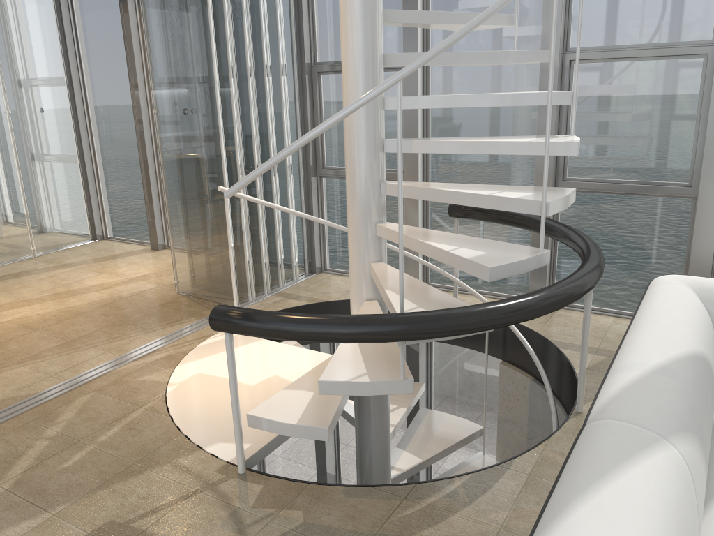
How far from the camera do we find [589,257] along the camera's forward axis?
8.98 ft

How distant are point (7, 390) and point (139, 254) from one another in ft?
8.90

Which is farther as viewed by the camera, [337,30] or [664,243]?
[337,30]

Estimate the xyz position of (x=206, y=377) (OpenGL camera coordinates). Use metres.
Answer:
(-0.80, -0.58, -3.28)

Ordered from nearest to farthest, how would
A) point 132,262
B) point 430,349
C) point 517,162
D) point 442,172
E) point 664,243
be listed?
point 664,243 → point 517,162 → point 442,172 → point 430,349 → point 132,262

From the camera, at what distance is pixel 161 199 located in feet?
19.2

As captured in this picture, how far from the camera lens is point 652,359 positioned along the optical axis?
1.69 metres

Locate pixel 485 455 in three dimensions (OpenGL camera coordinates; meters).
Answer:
(0.88, -1.28, -4.24)

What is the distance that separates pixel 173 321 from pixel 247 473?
73.8 inches

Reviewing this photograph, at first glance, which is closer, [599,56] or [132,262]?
[599,56]

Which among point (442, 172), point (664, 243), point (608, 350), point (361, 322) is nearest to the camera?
point (361, 322)

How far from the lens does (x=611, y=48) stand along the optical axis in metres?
3.57

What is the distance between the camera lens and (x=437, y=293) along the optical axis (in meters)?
2.63

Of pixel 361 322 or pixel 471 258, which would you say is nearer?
pixel 361 322

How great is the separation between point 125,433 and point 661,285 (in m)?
2.32

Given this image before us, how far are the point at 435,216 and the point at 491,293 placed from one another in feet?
2.21

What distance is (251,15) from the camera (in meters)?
4.16

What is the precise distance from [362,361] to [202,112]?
2290mm

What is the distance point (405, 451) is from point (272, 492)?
1.78 meters

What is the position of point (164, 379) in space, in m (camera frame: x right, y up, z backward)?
(-1.02, -0.59, -3.27)

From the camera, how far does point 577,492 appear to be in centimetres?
117

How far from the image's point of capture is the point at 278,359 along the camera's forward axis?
347 centimetres

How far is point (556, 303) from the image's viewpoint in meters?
2.32
